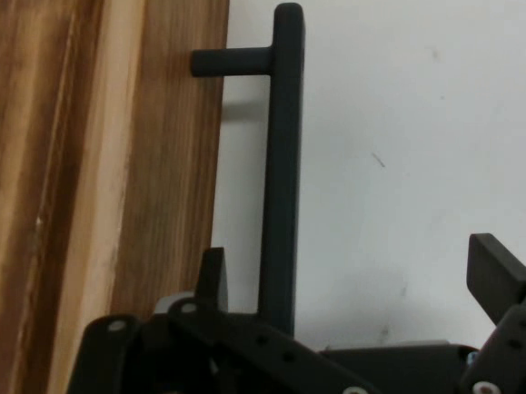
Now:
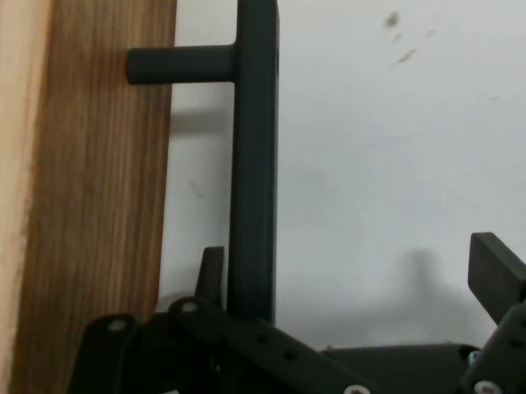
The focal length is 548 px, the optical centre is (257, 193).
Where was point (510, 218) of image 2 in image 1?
out of view
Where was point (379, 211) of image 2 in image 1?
out of view
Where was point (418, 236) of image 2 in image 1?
out of view
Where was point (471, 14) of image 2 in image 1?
out of view
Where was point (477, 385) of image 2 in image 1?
on the gripper
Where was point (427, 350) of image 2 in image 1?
on the gripper
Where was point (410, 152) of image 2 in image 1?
out of view
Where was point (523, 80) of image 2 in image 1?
out of view
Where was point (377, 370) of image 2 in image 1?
on the gripper
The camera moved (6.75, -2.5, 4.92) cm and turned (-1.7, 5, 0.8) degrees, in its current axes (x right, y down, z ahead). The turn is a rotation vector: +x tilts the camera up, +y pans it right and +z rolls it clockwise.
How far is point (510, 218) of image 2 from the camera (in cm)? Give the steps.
In image 1: out of view, so can't triangulate
Depth by eye ≈ 22.4 cm
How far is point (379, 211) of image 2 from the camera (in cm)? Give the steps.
In image 1: out of view, so can't triangulate
Depth by eye ≈ 23.4 cm
